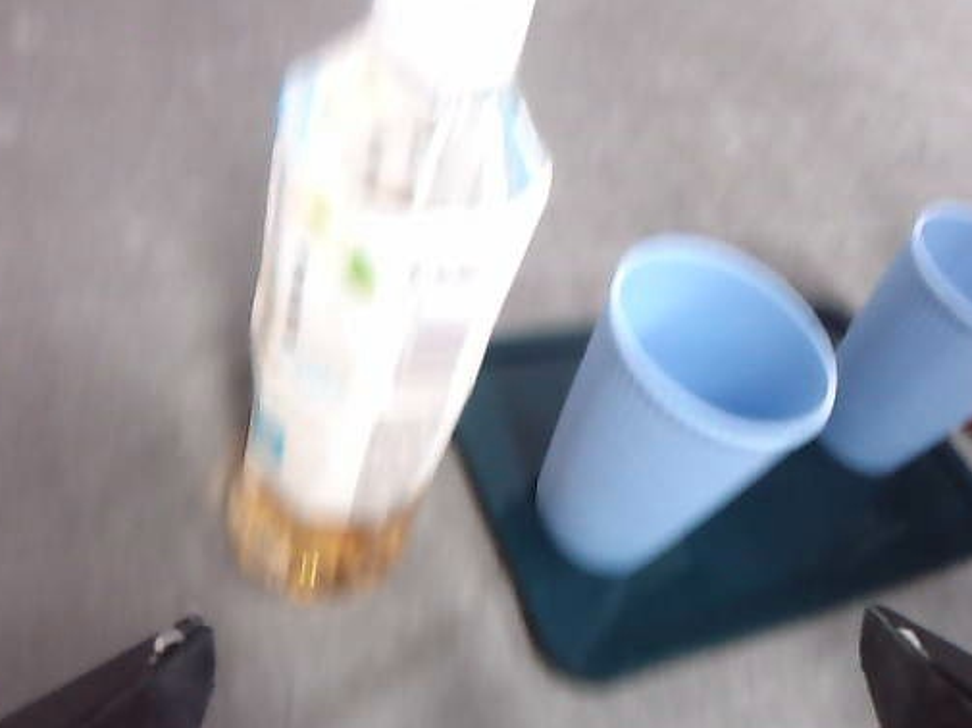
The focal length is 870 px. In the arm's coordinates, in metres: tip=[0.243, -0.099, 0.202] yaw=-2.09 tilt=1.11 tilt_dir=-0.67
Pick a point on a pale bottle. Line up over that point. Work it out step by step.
Pale bottle: at (393, 291)
Spot straight below the gripper: below the picture
Gap right in the picture ≈ -0.028 m
Gap up in the picture ≈ 0.097 m
Picture right, in the arm's axes = (cos(yaw), sin(yaw)) = (cos(-2.09), sin(-2.09)) = (-0.496, -0.868)
Picture up, in the arm's axes = (-sin(yaw), cos(yaw)) = (0.868, -0.496)
Move = gap right * picture right + gap up * picture up = -0.028 * (-0.496, -0.868) + 0.097 * (0.868, -0.496) = (0.098, -0.024) m
Goal = tip + move = (0.243, -0.099) + (0.098, -0.024) = (0.341, -0.123) m
Distance to move = sqrt(0.098^2 + (-0.024)^2) = 0.101 m
Lined up already (within 0.02 m)? 0.101 >= 0.02, so no
